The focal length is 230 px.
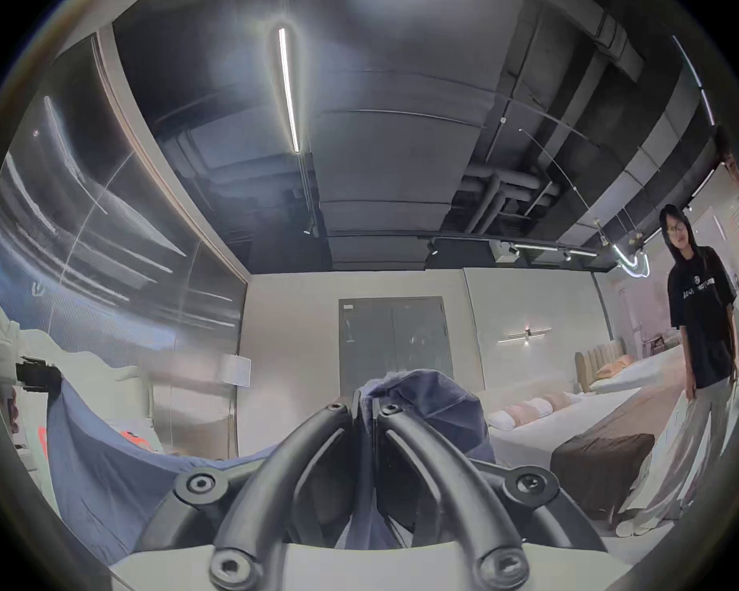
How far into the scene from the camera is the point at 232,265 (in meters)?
2.588

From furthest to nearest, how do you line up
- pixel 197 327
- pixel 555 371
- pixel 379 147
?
pixel 555 371 → pixel 197 327 → pixel 379 147

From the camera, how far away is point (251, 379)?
253.2 centimetres

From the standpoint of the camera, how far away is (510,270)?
11.016 feet

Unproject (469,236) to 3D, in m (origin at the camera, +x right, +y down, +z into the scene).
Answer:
(1.211, -0.712, 2.533)

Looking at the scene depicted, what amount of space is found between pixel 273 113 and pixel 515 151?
3405mm

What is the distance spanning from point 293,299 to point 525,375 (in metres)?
3.493

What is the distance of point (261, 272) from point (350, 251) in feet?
4.738

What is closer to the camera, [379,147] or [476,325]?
[379,147]

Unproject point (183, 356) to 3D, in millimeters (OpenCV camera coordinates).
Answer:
(-1704, 560, 1574)

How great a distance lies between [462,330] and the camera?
2.941 m

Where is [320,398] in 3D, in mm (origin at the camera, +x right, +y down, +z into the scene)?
(-596, 1244, 2516)

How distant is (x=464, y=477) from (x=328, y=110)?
5.722 feet

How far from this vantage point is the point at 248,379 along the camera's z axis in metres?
1.978

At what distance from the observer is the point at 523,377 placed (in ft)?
8.672

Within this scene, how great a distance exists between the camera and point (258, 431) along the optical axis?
2.256m

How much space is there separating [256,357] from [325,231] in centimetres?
182.8

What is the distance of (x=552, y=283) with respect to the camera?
330.6cm

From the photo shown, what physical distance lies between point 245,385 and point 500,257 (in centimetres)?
397.0

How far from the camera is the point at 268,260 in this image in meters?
3.262

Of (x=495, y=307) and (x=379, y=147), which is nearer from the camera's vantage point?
(x=379, y=147)

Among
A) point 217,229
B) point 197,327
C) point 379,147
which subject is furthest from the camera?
point 217,229
